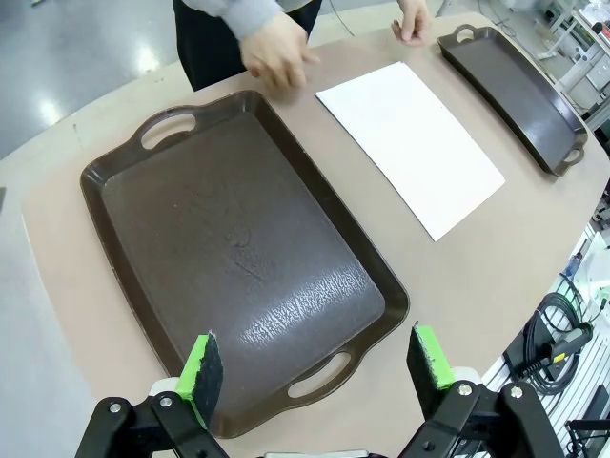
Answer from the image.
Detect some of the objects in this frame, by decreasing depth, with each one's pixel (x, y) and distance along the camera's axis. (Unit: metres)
- brown serving tray: [546, 125]; 0.626 m
- black coiled cable: [545, 386]; 0.553 m
- white paper sheet: [427, 156]; 0.521 m
- brown serving tray: [214, 218]; 0.420 m

